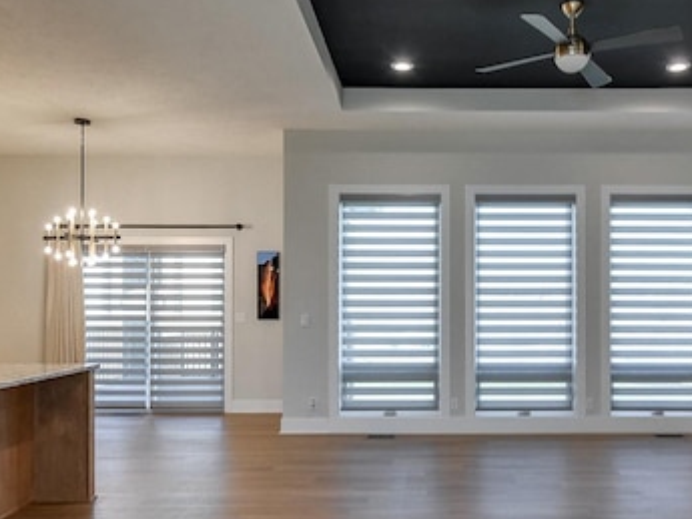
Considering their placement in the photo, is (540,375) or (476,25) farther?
(540,375)

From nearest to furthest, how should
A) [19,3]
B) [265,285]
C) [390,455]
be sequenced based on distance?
1. [19,3]
2. [390,455]
3. [265,285]

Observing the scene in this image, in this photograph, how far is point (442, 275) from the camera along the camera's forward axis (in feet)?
22.5

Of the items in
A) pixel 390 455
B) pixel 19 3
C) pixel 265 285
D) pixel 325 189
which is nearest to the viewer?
pixel 19 3

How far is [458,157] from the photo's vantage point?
6.89 metres

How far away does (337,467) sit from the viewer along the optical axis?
18.0 ft

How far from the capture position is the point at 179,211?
864 centimetres

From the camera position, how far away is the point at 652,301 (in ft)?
21.5

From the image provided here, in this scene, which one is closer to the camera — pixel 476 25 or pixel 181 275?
pixel 476 25

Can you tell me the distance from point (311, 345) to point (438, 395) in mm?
1364

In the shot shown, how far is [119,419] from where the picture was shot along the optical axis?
26.8 feet

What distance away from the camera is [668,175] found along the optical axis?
21.6 feet

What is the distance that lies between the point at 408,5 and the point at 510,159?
2.67m

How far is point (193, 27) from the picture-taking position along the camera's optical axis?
453 centimetres

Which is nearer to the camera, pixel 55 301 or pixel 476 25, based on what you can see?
pixel 476 25

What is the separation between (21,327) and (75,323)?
0.69 meters

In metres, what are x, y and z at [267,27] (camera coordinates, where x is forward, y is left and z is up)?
(4.48, 0.46, 1.45)

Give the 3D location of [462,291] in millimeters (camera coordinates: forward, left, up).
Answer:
(6807, -1182, -325)

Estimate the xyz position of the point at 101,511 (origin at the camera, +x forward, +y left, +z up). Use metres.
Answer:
(4.60, 1.54, -1.63)

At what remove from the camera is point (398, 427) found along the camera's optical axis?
6.80 metres

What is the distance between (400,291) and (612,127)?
8.73ft

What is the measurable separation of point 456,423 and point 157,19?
14.6ft

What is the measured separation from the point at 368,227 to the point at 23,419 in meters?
3.47
